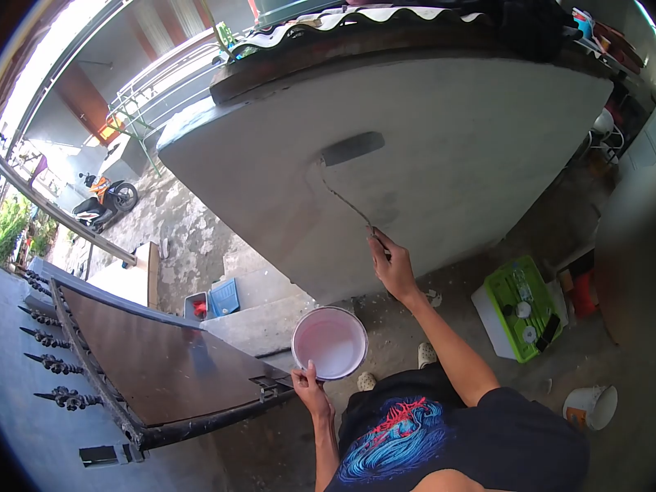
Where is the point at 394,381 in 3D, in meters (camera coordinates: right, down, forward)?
(0.153, 0.320, 0.521)

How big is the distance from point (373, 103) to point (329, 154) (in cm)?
12.1

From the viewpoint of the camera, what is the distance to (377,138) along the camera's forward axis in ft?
1.364

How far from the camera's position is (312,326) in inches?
26.17

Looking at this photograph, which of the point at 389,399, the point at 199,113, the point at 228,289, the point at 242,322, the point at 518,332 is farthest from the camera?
the point at 228,289

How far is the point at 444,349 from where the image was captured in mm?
388

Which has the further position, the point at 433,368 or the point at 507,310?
the point at 507,310

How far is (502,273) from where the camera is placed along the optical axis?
110.2 cm

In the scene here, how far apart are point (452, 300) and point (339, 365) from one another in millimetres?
1102

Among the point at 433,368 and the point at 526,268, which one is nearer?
the point at 433,368

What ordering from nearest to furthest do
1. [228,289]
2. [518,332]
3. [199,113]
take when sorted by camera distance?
[199,113] → [518,332] → [228,289]

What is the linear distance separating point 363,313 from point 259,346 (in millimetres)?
689

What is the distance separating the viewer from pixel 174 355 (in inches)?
73.22

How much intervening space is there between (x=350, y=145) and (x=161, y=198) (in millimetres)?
3868

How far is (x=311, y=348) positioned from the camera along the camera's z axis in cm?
66.7

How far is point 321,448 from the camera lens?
0.392 meters

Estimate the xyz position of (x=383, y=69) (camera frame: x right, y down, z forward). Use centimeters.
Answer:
(7.7, -26.4, 30.4)

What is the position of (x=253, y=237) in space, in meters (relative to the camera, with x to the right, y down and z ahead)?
(-0.198, -0.023, 0.650)

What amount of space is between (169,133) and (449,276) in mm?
1594

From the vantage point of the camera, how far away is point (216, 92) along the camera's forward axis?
0.307 metres

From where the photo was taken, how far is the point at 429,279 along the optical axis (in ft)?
4.983

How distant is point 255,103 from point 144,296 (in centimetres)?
319.5

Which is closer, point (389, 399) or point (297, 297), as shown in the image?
point (389, 399)
